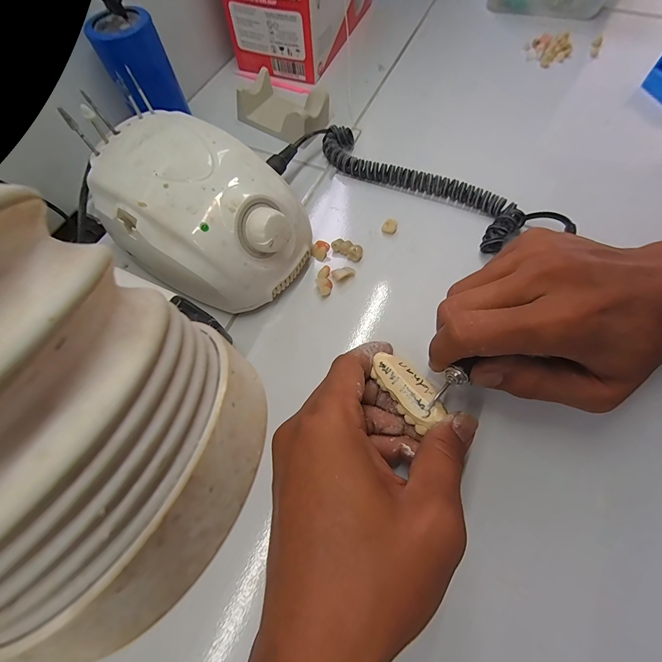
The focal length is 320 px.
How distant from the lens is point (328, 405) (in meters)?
0.154

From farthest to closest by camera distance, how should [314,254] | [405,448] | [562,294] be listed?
[314,254] > [405,448] > [562,294]

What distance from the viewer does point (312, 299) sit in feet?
0.836

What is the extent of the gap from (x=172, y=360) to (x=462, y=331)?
0.467 ft

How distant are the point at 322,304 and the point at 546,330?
150 mm

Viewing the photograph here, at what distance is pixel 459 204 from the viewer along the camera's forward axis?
288 millimetres

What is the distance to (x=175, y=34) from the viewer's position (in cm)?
129.9

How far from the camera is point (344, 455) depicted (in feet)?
0.457

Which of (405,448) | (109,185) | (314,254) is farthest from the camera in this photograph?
(314,254)

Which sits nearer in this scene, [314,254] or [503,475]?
[503,475]

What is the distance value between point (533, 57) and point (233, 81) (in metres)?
0.353

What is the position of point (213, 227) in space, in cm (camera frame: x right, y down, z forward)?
(-7.4, -6.5, 20.2)

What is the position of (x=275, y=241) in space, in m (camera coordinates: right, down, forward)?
(-0.036, -0.058, 0.209)

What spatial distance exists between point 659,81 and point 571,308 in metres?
0.369

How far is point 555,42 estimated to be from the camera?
369 mm

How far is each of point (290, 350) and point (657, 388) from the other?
0.265 metres

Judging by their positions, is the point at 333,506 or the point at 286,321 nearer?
the point at 333,506

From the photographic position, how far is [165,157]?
8.07 inches

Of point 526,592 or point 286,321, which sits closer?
point 526,592

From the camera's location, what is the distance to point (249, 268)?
21.7cm

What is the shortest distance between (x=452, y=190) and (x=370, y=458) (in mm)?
244

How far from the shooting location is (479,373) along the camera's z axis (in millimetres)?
180

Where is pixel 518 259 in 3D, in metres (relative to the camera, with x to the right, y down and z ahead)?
(0.107, -0.041, 0.184)
